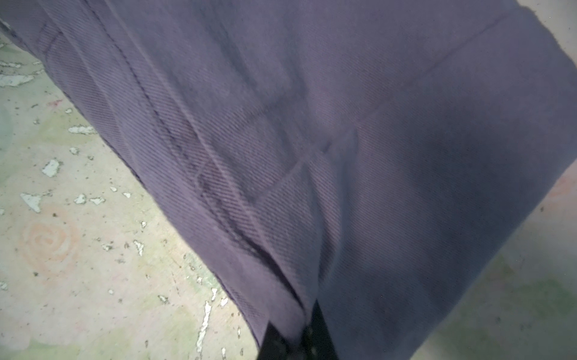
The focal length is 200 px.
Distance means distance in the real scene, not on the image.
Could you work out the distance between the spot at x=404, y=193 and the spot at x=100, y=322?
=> Just about 220 mm.
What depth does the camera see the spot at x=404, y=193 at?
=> The spot at x=404, y=193 sits about 128 mm away.
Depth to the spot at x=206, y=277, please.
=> It's about 143 mm away.
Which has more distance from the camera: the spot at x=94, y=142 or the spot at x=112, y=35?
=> I think the spot at x=94, y=142.
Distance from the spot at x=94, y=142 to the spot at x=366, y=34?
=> Just about 197 mm.
